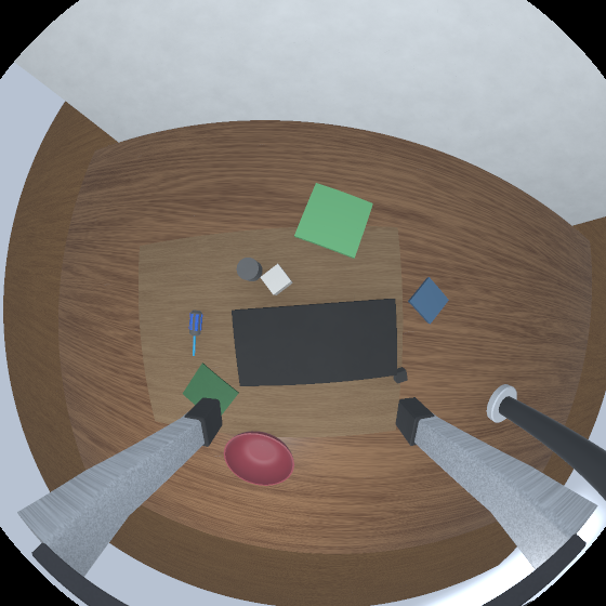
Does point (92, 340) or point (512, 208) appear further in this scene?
point (92, 340)

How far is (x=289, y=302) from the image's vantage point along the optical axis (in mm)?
385

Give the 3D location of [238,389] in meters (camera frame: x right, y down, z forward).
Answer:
(-0.116, 0.154, 0.391)

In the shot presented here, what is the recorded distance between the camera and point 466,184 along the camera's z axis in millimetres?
369

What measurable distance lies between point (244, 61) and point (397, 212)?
432 mm

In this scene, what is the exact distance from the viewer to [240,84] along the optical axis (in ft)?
1.11

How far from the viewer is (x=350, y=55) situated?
242mm

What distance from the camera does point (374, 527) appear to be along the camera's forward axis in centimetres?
38.8

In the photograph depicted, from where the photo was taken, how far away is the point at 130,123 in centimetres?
41.1

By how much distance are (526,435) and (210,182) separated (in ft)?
3.34

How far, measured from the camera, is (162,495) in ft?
1.34

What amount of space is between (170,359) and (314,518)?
0.50 meters

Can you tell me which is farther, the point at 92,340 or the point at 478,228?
the point at 92,340

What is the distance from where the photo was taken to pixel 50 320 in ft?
4.20

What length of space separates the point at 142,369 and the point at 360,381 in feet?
1.44

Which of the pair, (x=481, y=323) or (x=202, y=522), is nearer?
(x=481, y=323)

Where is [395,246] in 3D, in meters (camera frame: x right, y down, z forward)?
(0.161, -0.099, 0.377)
